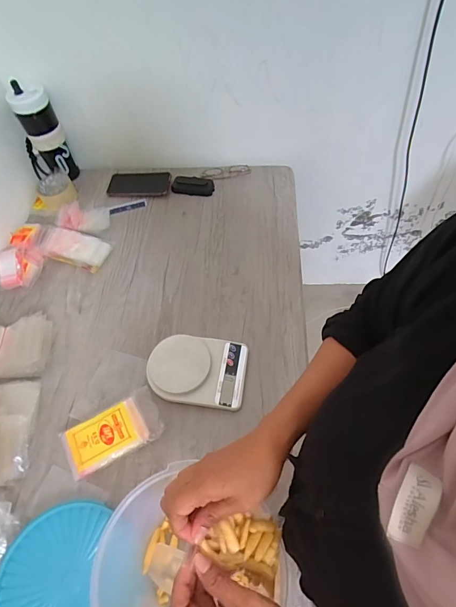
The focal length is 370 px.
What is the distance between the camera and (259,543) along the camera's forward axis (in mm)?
367

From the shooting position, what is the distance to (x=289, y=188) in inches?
37.65

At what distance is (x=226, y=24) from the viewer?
0.584m

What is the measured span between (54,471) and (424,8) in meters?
1.274

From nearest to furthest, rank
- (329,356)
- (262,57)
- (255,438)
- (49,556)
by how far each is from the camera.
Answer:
1. (255,438)
2. (329,356)
3. (49,556)
4. (262,57)

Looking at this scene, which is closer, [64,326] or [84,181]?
[64,326]

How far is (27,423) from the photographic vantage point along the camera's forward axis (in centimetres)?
63.7

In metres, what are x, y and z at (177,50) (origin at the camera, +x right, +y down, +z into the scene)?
(-0.096, -0.481, 0.702)

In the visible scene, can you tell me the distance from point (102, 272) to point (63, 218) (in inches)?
6.45

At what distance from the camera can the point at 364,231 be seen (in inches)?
50.10

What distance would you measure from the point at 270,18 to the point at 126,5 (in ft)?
0.795

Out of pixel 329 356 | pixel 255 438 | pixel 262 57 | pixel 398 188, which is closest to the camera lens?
pixel 255 438

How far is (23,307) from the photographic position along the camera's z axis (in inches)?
31.48

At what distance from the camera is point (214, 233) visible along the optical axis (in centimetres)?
87.4

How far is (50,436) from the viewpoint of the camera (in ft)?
2.184

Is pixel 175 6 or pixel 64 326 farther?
pixel 64 326

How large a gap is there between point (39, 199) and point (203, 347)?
0.577 m

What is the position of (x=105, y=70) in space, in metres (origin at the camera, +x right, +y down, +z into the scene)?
(-0.259, -0.495, 0.786)

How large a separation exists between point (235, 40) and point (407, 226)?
87.8cm

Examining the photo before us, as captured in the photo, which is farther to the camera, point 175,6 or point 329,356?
point 175,6

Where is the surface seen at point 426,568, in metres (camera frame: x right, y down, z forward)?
(0.110, 0.147, 0.203)

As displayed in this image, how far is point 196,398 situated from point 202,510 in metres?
0.317

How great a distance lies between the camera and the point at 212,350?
709mm
